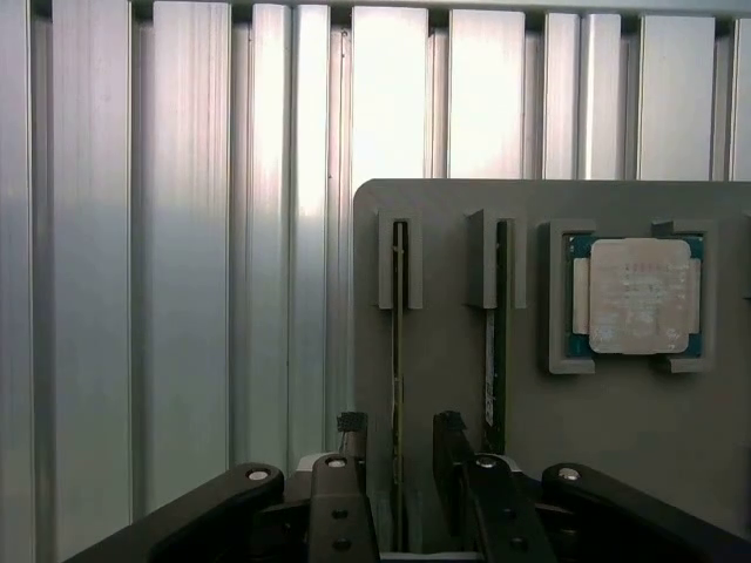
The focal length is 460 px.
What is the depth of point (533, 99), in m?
0.193
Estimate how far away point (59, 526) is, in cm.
18.8
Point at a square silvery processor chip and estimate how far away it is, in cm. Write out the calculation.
Location: (640, 297)
Opposite edges: (640, 238), (640, 354)
Apparent size = 354 − 238 = 116 px
Physical size ≈ 4.3 cm
Depth = focal length × physical size / apparent size = 460 × 4.3 / 116 = 17.1 cm
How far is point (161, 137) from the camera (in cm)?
18.7
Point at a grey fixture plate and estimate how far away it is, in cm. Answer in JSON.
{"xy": [446, 388], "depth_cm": 18.2}
